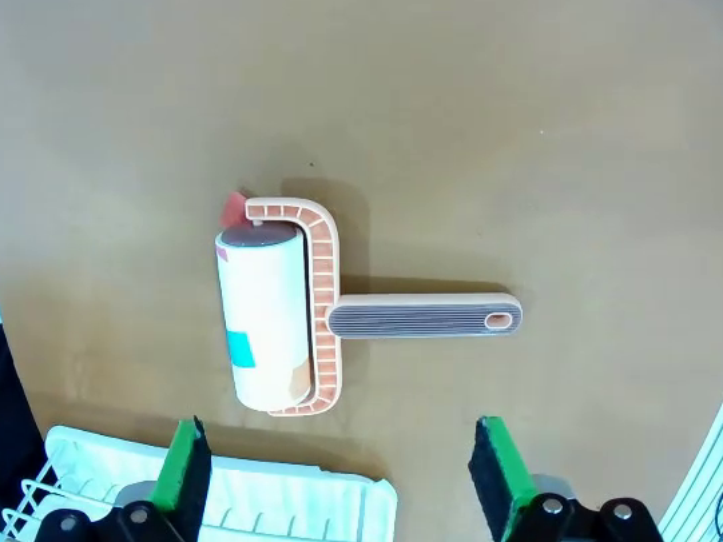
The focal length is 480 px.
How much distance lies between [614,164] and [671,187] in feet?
0.14

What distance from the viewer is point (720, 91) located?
221mm

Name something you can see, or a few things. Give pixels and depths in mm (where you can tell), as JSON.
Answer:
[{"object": "rack", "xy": [207, 519]}, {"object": "roller", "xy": [275, 310], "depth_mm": 260}, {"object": "table", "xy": [503, 118], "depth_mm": 248}]

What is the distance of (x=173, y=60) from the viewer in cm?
25.2

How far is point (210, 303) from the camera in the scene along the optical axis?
0.31m

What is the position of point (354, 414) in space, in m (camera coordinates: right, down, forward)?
(-0.005, 0.102, 0.336)

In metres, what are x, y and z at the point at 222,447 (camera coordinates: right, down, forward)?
(-0.113, 0.143, 0.365)

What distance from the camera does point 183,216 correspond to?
0.29 m

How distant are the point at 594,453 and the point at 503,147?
24.8 centimetres

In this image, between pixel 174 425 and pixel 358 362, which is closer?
pixel 358 362

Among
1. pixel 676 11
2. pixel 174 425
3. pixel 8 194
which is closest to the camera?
pixel 676 11

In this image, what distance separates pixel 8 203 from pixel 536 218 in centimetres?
37.2

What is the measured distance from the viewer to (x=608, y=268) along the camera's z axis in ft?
0.90

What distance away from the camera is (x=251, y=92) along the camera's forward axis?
0.843ft

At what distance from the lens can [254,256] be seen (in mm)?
245

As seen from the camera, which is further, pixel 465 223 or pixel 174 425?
pixel 174 425

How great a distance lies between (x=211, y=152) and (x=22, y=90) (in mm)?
160

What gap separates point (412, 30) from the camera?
0.772 feet
